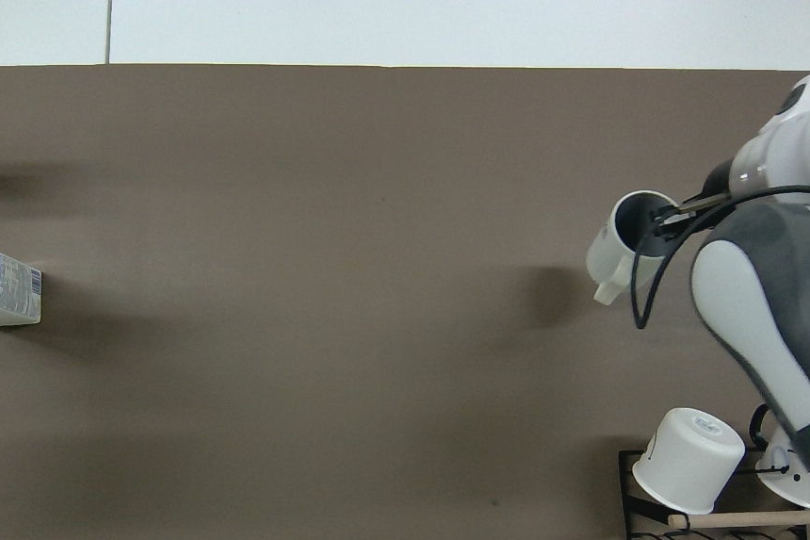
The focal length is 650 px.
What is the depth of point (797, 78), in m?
0.895
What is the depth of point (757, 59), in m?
0.903
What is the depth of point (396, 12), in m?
0.916
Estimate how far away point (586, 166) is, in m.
0.882
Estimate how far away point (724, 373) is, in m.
0.847
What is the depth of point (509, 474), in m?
0.840
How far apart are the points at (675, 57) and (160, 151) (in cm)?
73.0
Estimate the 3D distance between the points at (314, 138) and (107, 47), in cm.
32.1
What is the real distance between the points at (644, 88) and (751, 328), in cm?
60.5
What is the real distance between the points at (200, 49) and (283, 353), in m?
0.446
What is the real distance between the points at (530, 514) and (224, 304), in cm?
48.8
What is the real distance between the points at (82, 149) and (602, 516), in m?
0.850
